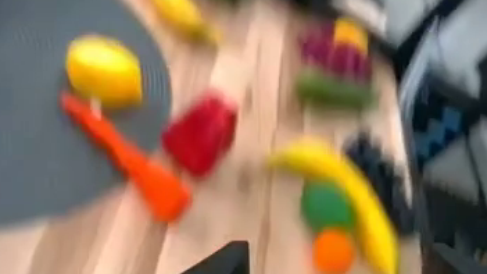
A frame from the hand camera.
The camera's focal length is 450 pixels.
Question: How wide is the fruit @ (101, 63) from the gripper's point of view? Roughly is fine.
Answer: 6 centimetres

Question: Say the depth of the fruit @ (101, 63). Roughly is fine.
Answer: 40 centimetres

